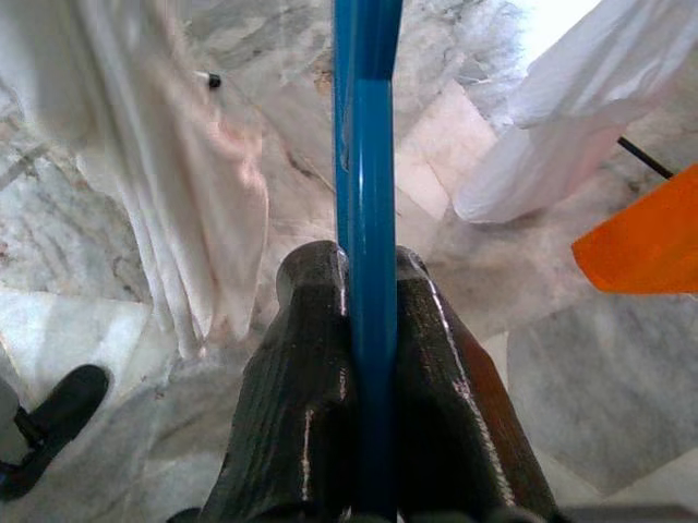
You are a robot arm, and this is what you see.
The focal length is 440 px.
Question: Which of the spot at (x=297, y=194) and the spot at (x=125, y=474) is the camera farther from?
A: the spot at (x=297, y=194)
B: the spot at (x=125, y=474)
Answer: A: the spot at (x=297, y=194)

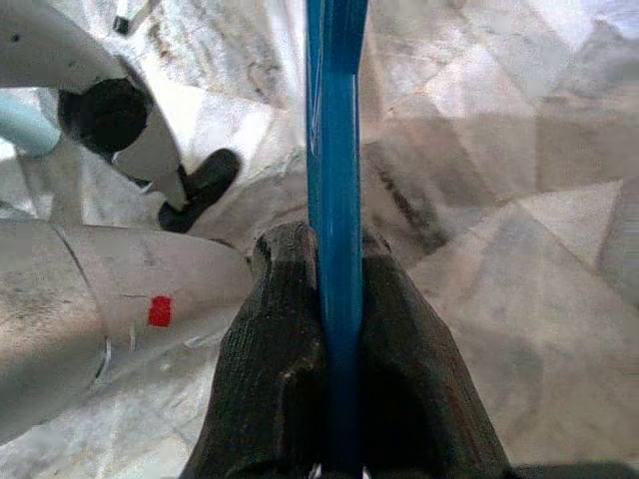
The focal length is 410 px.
Question: Which of the spot at (x=71, y=84) and the spot at (x=328, y=163) is the camera farther from?
A: the spot at (x=71, y=84)
B: the spot at (x=328, y=163)
Answer: A: the spot at (x=71, y=84)

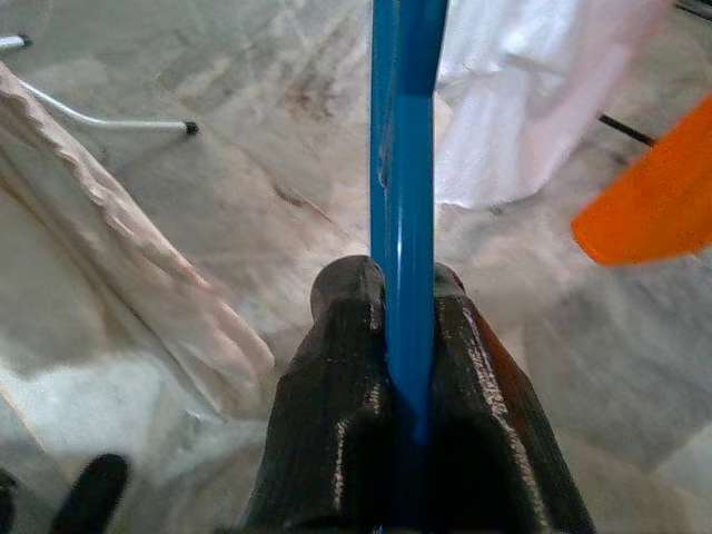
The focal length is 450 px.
Question: Which of the spot at (x=413, y=315) and the spot at (x=283, y=302) is the camera farther from?
A: the spot at (x=413, y=315)
B: the spot at (x=283, y=302)
Answer: B: the spot at (x=283, y=302)

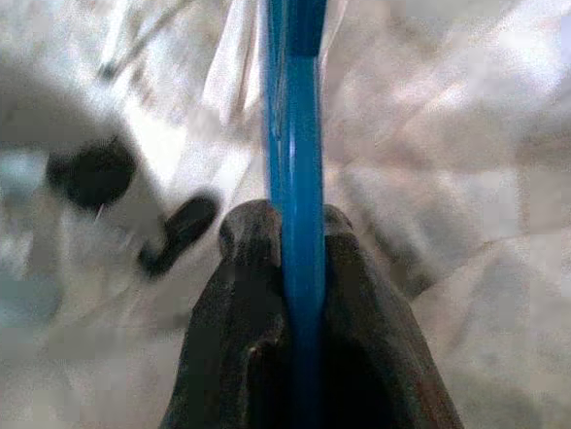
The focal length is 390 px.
Question: Which of the spot at (x=497, y=289) and the spot at (x=93, y=75) is the camera farther from?
A: the spot at (x=93, y=75)
B: the spot at (x=497, y=289)
Answer: A: the spot at (x=93, y=75)

